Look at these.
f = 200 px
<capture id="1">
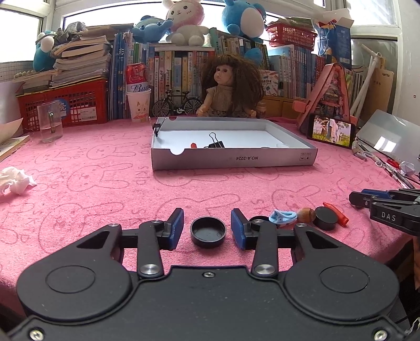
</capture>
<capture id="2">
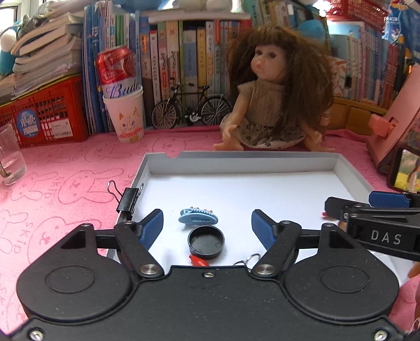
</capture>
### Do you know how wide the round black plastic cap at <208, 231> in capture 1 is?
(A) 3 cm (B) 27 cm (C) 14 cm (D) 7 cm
(A)

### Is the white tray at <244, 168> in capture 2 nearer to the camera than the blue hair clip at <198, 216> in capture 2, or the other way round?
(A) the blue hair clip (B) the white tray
(A)

